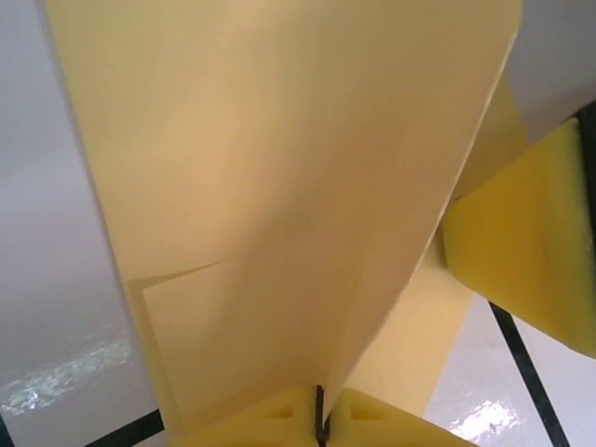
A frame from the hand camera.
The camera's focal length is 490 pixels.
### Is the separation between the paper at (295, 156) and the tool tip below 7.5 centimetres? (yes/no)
Yes

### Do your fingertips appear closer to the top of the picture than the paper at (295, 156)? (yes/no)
No

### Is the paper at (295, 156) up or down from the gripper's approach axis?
Up

